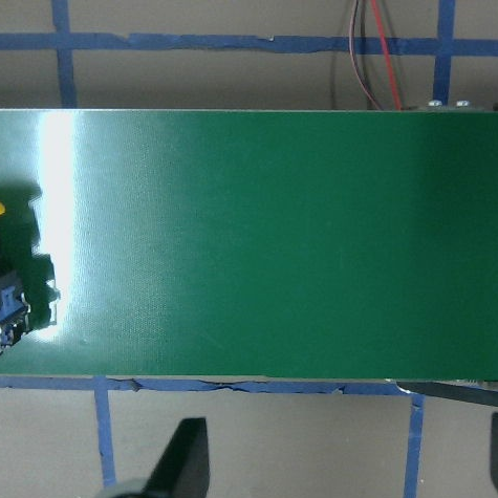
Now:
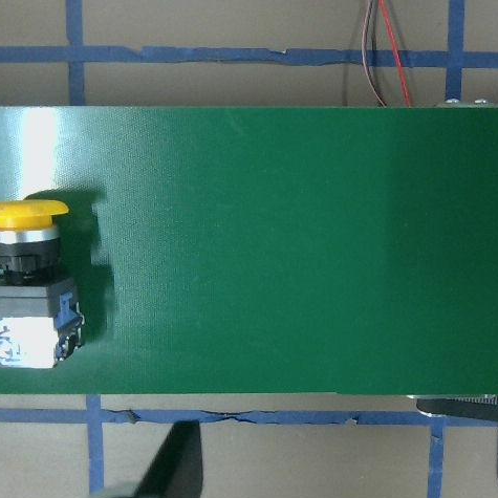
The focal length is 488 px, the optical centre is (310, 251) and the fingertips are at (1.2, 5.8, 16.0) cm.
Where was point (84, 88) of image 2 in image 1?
[73, 76]
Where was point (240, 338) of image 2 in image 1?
[226, 326]
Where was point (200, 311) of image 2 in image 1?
[185, 301]
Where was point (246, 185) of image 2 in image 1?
[235, 185]
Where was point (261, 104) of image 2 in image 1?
[250, 102]
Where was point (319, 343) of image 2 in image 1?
[303, 332]
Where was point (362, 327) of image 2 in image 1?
[345, 318]
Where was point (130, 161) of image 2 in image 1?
[121, 163]
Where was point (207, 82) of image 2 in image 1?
[196, 70]
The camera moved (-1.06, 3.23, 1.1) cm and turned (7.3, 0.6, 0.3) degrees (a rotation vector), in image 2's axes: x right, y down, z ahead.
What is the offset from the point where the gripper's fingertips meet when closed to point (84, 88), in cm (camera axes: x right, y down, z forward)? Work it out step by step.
Same point in image 1: (73, 76)
Lens distortion: small
Corrected for the turn = (73, 76) rotated by (-7.3, -0.6, -0.3) degrees = (75, 144)
Shift in y = 144 − 88 = 56 px
Pixels from centre = 144 − 251 = -107 px
Depth = (focal length × move down − pixels from centre × move ahead) / shift = (488 × 3.23 − (-107) × 1.1) / 56 = (1576.24 − (-117.7)) / 56 = 1693.94 / 56 = 30.2 cm
Right of the camera = (x − centre x) × depth / focal length = (84 − 310) × 30.2 / 488 = -14.0 cm
Down from the camera = (y − centre y) × depth / focal length = (88 − 251) × 30.2 / 488 = -10.1 cm
Offset = (right, down, depth) − fingertips = (-14.0, -10.1, 30.2) − (1.2, 5.8, 16.0) = (-15.2, -15.9, 14.2) cm
Between the fingers? no
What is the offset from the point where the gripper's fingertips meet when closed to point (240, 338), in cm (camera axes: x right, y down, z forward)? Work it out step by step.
Same point in image 1: (226, 326)
Lens distortion: small
Corrected for the turn = (226, 326) rotated by (-7.3, -0.6, -0.3) degrees = (219, 392)
Shift in y = 392 − 338 = 54 px
Pixels from centre = 392 − 251 = 141 px
Depth = (focal length × move down − pixels from centre × move ahead) / shift = (488 × 3.23 − 141 × 1.1) / 54 = (1576.24 − 155.1) / 54 = 1421.14 / 54 = 26.3 cm
Right of the camera = (x − centre x) × depth / focal length = (240 − 310) × 26.3 / 488 = -3.8 cm
Down from the camera = (y − centre y) × depth / focal length = (338 − 251) × 26.3 / 488 = 4.7 cm
Offset = (right, down, depth) − fingertips = (-3.8, 4.7, 26.3) − (1.2, 5.8, 16.0) = (-5.0, -1.1, 10.3) cm
Between the fingers? no
